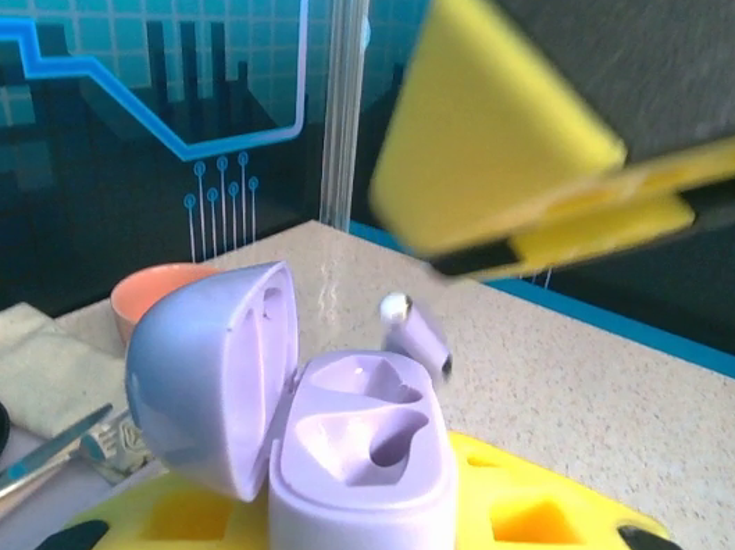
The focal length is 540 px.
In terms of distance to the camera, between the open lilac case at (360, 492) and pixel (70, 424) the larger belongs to pixel (70, 424).
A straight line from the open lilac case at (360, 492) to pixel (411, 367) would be 33 mm long.
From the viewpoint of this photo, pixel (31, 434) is 417 mm away.
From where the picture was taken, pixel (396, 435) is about 67 mm away.
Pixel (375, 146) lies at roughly 845 mm from the camera.
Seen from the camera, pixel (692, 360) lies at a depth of 634 mm.
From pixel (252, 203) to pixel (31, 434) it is 433 mm.
